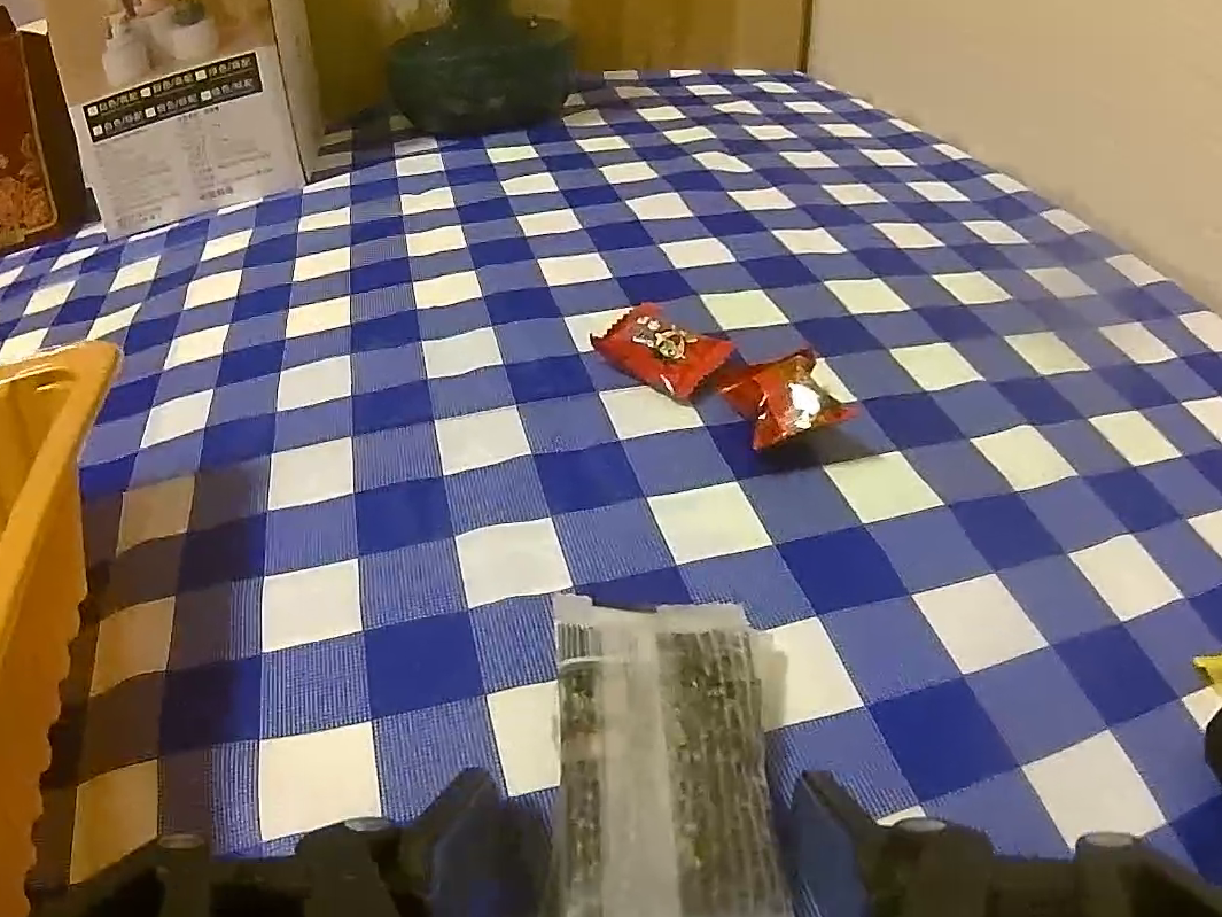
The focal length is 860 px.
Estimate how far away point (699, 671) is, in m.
0.168
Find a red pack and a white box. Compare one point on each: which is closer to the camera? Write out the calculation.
Red pack: pixel (648, 347), depth ≈ 27.6 cm
White box: pixel (177, 25), depth ≈ 34.2 cm
Depths: 27.6 < 34.2
Closer: red pack
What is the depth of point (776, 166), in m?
0.440
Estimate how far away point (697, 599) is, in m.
0.215
